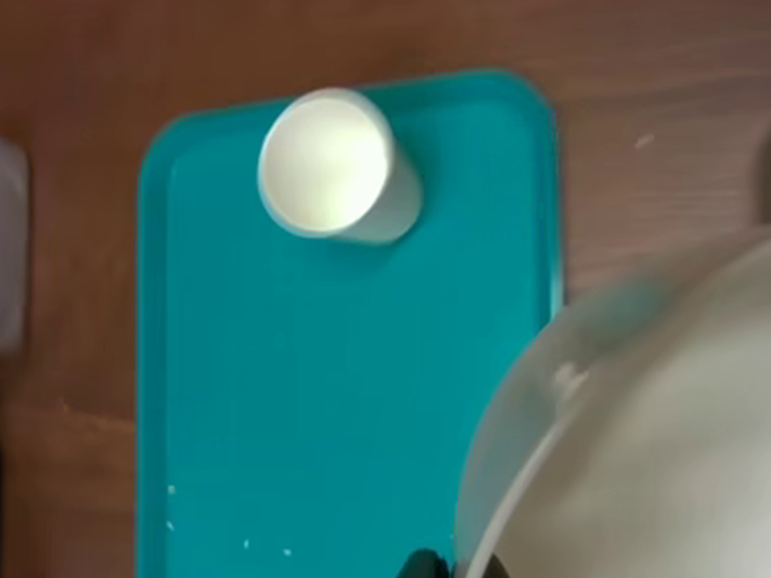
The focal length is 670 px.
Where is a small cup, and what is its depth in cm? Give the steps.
Position in the image: (337, 175)
Opposite edges: (259, 166), (411, 166)
Size in the image = 411 - 259 = 152 px
True size: about 8.3 cm
Distance = focal length * true size / size in the image = 670 * 8.3 / 152 = 36.6 cm
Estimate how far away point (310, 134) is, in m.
0.359
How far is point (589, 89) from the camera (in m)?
0.399
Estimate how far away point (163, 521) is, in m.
0.476
